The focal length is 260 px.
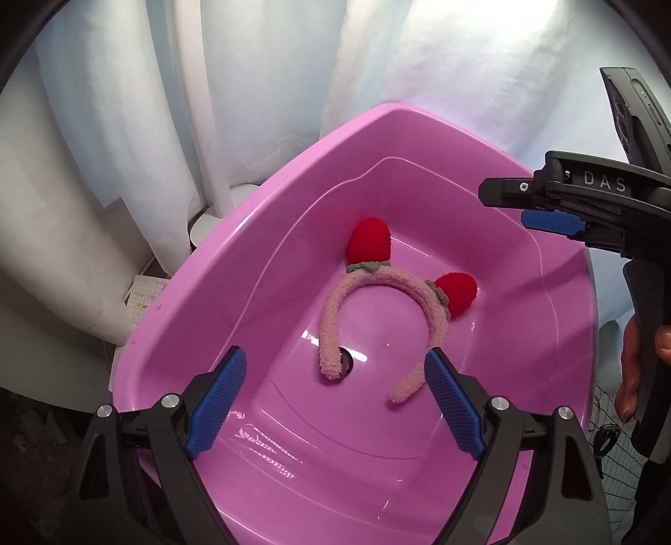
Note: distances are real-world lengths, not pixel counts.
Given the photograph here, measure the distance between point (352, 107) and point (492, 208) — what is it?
8.09 inches

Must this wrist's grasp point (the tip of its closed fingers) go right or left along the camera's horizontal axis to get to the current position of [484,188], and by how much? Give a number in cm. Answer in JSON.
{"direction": "right", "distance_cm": 9.4}

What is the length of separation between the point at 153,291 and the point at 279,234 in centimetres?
25.7

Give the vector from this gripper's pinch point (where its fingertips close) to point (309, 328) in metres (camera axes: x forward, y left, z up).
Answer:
(0.157, 0.030, -0.021)

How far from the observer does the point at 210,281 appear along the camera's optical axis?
12.0 centimetres

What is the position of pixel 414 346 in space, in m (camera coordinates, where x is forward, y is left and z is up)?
(0.293, -0.095, -0.080)

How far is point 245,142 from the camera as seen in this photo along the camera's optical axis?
28.3cm

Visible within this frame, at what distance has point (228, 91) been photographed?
203 millimetres

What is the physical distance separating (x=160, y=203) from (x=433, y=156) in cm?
30.0

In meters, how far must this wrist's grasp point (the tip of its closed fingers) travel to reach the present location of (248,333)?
0.083

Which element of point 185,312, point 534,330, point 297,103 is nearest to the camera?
point 185,312

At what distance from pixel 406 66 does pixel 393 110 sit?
5.3 cm

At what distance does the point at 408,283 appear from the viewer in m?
0.303

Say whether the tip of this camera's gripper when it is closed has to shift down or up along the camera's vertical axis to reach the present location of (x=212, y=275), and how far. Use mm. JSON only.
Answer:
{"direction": "up", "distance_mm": 37}

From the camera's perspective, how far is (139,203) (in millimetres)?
190

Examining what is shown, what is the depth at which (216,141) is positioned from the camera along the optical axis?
0.245 metres

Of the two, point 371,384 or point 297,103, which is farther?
point 297,103

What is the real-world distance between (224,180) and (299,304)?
0.200m

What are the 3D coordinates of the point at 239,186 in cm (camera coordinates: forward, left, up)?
(35.3, 14.7, 14.2)

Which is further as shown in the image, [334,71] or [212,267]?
[334,71]

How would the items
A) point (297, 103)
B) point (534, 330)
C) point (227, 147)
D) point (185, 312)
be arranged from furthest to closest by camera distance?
point (297, 103)
point (227, 147)
point (534, 330)
point (185, 312)

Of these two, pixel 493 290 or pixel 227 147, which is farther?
pixel 493 290

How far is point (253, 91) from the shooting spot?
8.89 inches

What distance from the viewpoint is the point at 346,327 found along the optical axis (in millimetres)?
296

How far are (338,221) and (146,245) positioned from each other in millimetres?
284

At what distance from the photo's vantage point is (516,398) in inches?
6.54

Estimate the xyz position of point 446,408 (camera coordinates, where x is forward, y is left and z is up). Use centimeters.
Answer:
(8.4, -4.2, -4.9)
